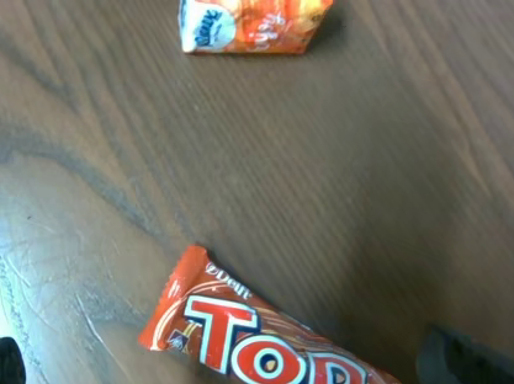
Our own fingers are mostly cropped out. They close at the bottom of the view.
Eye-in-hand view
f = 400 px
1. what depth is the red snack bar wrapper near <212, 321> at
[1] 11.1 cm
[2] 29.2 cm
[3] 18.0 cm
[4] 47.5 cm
3
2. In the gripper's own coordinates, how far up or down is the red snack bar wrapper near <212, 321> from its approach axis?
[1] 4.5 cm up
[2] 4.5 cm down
2
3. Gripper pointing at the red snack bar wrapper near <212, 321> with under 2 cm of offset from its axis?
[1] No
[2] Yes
1
